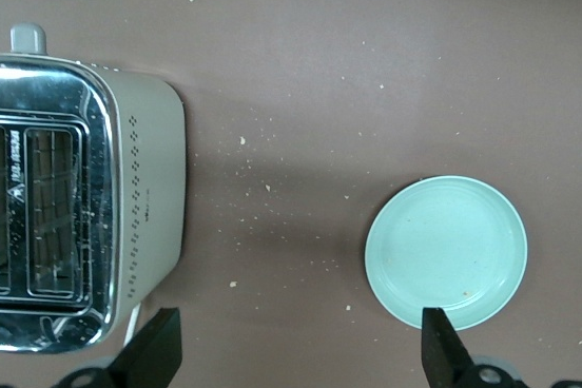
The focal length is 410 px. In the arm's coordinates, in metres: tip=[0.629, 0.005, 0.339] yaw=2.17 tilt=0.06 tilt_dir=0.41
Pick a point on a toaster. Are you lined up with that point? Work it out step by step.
Toaster: pixel (86, 168)
Where the gripper would land: (323, 169)
Gap right in the image: about -0.182 m
Gap up in the image: about 0.036 m
Image right, in the arm's axes = (cos(yaw), sin(yaw)) = (cos(2.17), sin(2.17)) = (-0.564, 0.826)
Image up, in the arm's axes = (-sin(yaw), cos(yaw)) = (-0.826, -0.564)
Move = gap right * image right + gap up * image up = -0.182 * (-0.564, 0.826) + 0.036 * (-0.826, -0.564) = (0.073, -0.171) m
Goal = tip + move = (0.629, 0.005) + (0.073, -0.171) = (0.702, -0.166) m
Distance to move = sqrt(0.073^2 + (-0.171)^2) = 0.186 m
Lined up (within 0.02 m)? 0.186 >= 0.02, so no
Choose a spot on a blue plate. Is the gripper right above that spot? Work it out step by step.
Blue plate: pixel (445, 247)
Where the gripper would land: (323, 169)
Gap right in the image: about 0.152 m
Gap up in the image: about -0.102 m
Image right, in the arm's axes = (cos(yaw), sin(yaw)) = (cos(2.17), sin(2.17)) = (-0.564, 0.826)
Image up, in the arm's axes = (-sin(yaw), cos(yaw)) = (-0.826, -0.564)
Move = gap right * image right + gap up * image up = 0.152 * (-0.564, 0.826) + (-0.102) * (-0.826, -0.564) = (-0.001, 0.183) m
Goal = tip + move = (0.629, 0.005) + (-0.001, 0.183) = (0.628, 0.188) m
Distance to move = sqrt((-0.001)^2 + 0.183^2) = 0.183 m
Lined up (within 0.02 m)? 0.183 >= 0.02, so no
